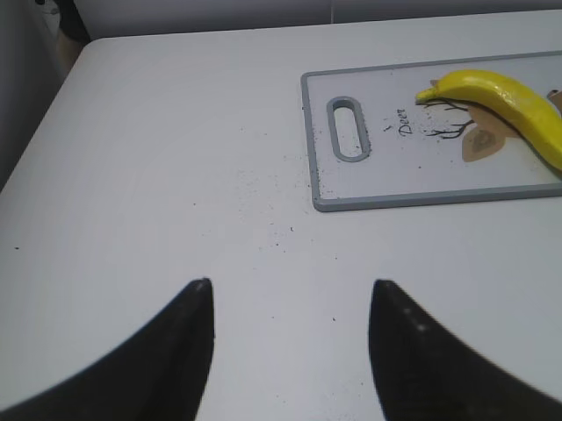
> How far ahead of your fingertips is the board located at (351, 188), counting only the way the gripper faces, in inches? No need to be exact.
Roughly 12 in.
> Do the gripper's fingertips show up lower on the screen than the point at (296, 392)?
No.
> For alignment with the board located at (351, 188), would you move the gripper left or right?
Right for the board located at (351, 188).
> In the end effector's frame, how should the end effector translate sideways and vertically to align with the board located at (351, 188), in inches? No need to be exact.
Move the gripper 3 in to the right and 3 in down.
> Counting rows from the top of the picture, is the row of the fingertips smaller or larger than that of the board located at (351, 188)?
The row number is larger for the fingertips.
